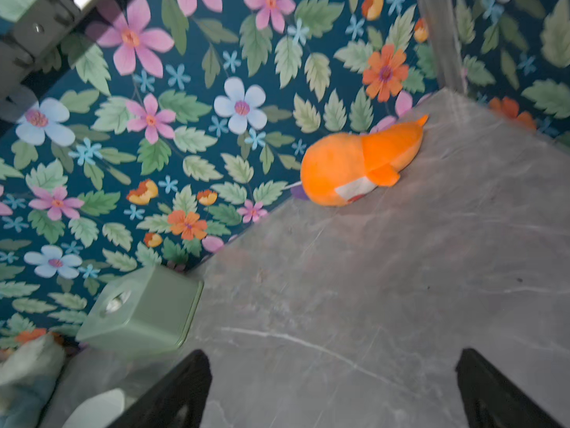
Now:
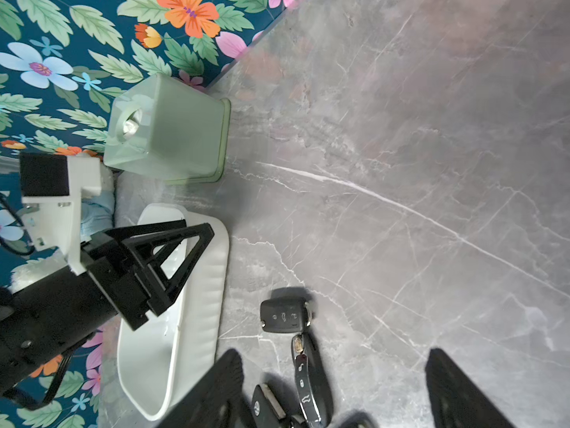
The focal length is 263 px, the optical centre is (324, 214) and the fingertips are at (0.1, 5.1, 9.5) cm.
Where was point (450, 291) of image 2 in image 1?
[350, 411]
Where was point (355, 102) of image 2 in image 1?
[291, 277]
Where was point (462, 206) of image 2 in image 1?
[353, 342]
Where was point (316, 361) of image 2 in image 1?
out of view
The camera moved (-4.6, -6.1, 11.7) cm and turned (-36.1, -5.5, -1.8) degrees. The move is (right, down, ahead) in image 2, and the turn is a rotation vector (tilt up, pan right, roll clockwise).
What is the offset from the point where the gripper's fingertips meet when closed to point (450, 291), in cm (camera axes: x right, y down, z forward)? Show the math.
In image 1: (350, 411)
Lens distortion: small
Without the rotation = (350, 411) rotated by (36.1, 5.5, 1.8) degrees = (366, 219)
Disparity in x = 366 - 450 = -84 px
Pixels from centre = 366 - 324 = 42 px
Depth = (focal length · move right - pixels from centre · move ahead) / disparity = (263 · (-4.6) - 42 · 11.7) / (-84) = (-1209.8 - 491.4) / (-84) = -1701.2 / (-84) = 20.3 cm
Right of the camera ≈ 9.6 cm
Down from the camera ≈ 5.5 cm
Offset = (right, down, depth) - fingertips = (9.6, 5.5, 20.3) - (0.1, 5.1, 9.5) = (9.5, 0.4, 10.8) cm
Would closing now pinch that exact spot? no
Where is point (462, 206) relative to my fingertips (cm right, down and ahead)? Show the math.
In image 1: (353, 342)
Lens distortion: small
Without the rotation = (353, 342) rotated by (36.1, 5.5, 1.8) degrees = (375, 168)
Disparity in x = 375 - 462 = -87 px
Pixels from centre = 375 - 324 = 51 px
Depth = (focal length · move right - pixels from centre · move ahead) / disparity = (263 · (-4.6) - 51 · 11.7) / (-87) = (-1209.8 - 596.7) / (-87) = -1806.5 / (-87) = 20.8 cm
Right of the camera ≈ 10.8 cm
Down from the camera ≈ -0.5 cm
Offset = (right, down, depth) - fingertips = (10.8, -0.5, 20.8) - (0.1, 5.1, 9.5) = (10.7, -5.6, 11.3) cm
Would closing now pinch that exact spot? no
